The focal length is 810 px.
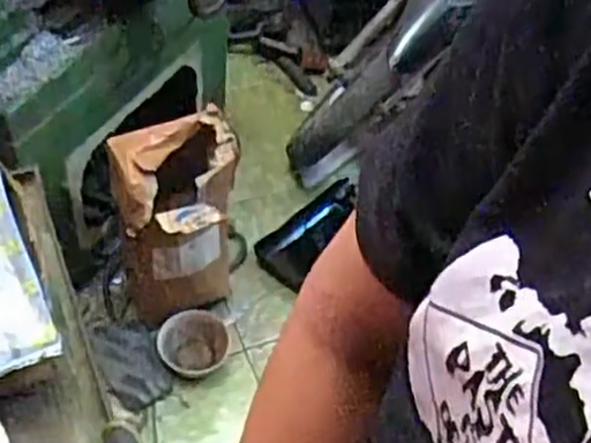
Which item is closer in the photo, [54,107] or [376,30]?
[54,107]

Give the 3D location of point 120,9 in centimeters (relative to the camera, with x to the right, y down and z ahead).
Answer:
(-31.0, -37.6, 142.4)

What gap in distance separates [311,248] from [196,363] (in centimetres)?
42.4

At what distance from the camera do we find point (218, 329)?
1.639 metres

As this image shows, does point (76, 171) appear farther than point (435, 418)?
Yes

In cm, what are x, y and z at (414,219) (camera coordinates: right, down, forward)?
(25.1, -0.4, 170.8)

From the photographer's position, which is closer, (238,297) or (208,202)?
(208,202)

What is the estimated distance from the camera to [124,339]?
162.7cm

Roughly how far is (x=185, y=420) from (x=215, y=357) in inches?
5.35

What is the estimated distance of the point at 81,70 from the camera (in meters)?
1.415

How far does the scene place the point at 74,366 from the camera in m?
0.792

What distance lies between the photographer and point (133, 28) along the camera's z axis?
147.0cm

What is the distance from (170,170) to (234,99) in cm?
70.9

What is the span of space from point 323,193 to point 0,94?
0.796 metres

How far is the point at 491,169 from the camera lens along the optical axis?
5.946ft

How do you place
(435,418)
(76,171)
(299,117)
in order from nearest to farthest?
(435,418) → (76,171) → (299,117)

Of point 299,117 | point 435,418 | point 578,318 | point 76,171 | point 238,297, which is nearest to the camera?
point 578,318

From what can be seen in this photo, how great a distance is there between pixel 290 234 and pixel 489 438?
1564mm

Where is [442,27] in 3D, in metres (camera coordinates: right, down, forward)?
(0.289, -0.382, 1.597)

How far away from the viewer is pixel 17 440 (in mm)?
721

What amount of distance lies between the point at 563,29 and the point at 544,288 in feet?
4.783

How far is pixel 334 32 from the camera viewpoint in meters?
2.182

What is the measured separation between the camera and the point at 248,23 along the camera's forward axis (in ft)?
7.120
